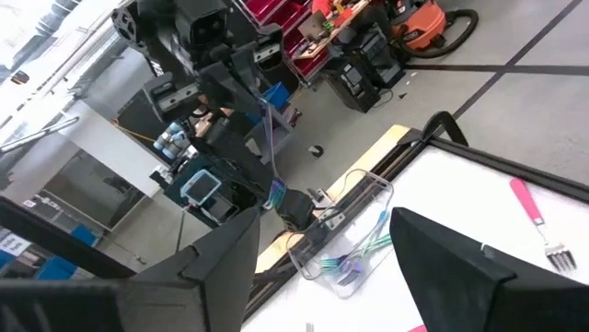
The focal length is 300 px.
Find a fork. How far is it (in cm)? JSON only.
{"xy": [557, 253], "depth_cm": 41.5}
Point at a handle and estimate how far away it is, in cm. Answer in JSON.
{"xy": [518, 185], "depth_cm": 51.3}
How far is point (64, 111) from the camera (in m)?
4.19
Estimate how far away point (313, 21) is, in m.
3.10
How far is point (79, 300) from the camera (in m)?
0.04
